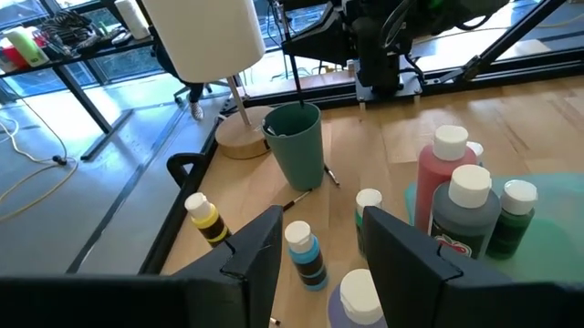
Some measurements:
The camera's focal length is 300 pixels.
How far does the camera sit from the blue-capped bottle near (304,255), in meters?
0.305 meters
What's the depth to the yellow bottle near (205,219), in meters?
0.374 meters
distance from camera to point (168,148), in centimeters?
234.4 centimeters
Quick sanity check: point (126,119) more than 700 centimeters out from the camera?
no
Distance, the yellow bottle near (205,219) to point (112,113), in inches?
129.3 inches
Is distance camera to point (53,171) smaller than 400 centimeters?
yes
